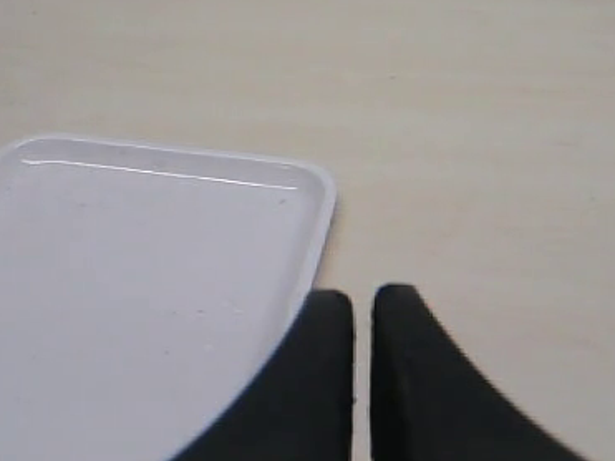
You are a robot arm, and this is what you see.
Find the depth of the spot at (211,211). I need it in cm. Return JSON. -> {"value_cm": 44.5}
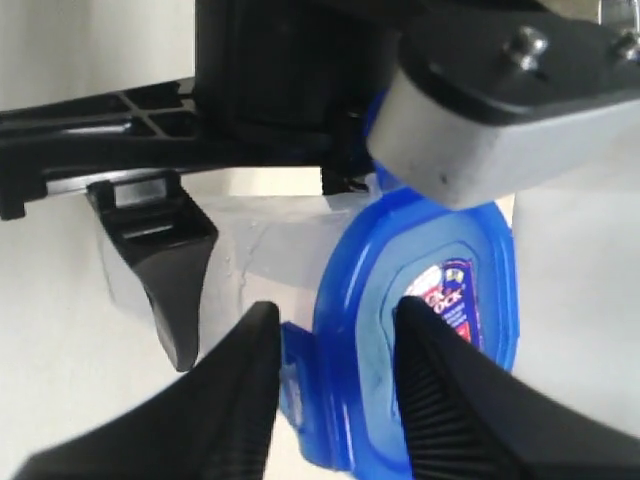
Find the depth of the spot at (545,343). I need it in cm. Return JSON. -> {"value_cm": 52.3}
